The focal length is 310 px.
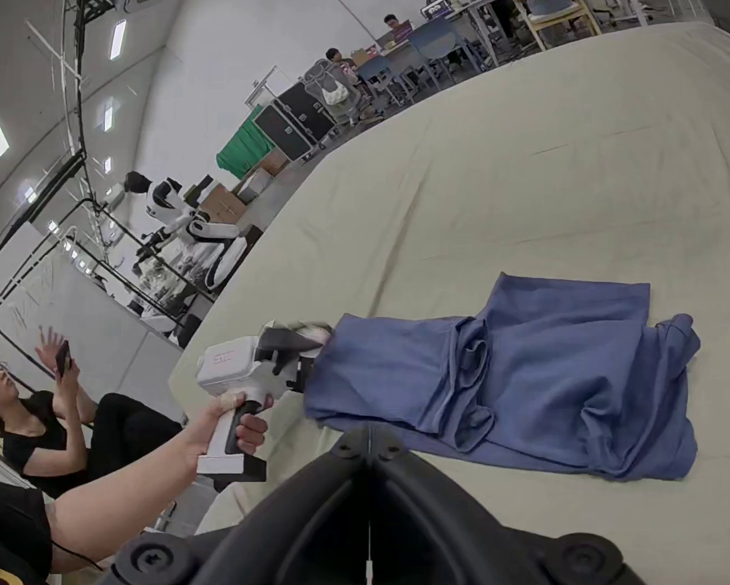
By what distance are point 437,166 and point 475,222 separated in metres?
0.273

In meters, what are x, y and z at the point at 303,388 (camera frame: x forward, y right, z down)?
(0.439, -0.090, 0.140)

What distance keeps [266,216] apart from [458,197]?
4.681 m

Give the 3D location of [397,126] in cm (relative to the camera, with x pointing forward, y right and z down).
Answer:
(114.6, 13.0, -66.7)

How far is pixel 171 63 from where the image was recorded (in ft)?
20.613

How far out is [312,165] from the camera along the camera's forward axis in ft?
16.476

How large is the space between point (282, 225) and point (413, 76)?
12.993ft

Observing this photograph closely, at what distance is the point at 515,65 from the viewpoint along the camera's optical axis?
849mm

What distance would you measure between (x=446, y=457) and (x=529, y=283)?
8.41 inches

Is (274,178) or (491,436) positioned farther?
(274,178)

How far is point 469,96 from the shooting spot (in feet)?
2.880

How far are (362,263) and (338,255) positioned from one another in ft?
0.382

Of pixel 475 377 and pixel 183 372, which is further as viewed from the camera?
pixel 183 372

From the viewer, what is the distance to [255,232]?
2.794 metres

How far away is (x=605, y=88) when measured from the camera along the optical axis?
0.443m

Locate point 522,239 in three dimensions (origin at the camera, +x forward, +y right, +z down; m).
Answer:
(0.384, 0.211, -0.073)

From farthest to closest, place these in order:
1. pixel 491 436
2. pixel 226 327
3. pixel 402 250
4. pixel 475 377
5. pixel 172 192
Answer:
pixel 172 192 → pixel 226 327 → pixel 402 250 → pixel 475 377 → pixel 491 436

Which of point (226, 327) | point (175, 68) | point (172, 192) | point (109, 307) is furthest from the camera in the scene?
point (175, 68)

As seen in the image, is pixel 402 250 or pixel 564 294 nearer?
pixel 564 294

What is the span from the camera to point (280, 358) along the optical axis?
39.6 centimetres

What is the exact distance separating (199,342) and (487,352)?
43.12 inches

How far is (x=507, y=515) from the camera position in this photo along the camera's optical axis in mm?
202

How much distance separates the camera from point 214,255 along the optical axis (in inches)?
131.15
